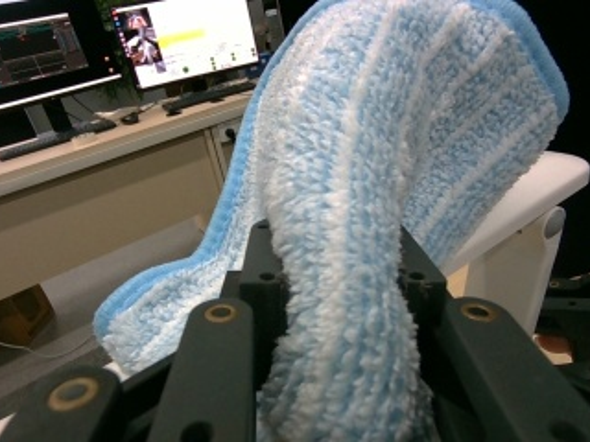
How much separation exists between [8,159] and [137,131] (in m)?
0.477

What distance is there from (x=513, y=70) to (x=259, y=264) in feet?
0.370

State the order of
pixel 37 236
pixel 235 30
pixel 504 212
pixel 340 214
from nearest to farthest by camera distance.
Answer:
pixel 340 214 → pixel 504 212 → pixel 37 236 → pixel 235 30

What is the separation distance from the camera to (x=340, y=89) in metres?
0.098

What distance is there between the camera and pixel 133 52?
5.675 ft

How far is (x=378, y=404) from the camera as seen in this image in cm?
7.0

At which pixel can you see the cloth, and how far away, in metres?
[382, 166], 0.092 metres

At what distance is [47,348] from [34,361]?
0.070m

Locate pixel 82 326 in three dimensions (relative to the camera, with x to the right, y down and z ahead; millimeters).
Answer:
(-925, 461, 1725)

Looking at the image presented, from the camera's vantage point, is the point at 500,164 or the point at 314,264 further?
the point at 500,164

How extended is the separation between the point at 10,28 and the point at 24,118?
118.81 inches

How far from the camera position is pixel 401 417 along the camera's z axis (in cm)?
7.1

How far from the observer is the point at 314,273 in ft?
0.262

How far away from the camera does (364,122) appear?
9.5cm

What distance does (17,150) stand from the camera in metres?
1.498

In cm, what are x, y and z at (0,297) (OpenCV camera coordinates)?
(-103.3, 26.9, 138.9)

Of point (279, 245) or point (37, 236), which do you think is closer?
point (279, 245)

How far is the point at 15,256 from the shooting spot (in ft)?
4.498
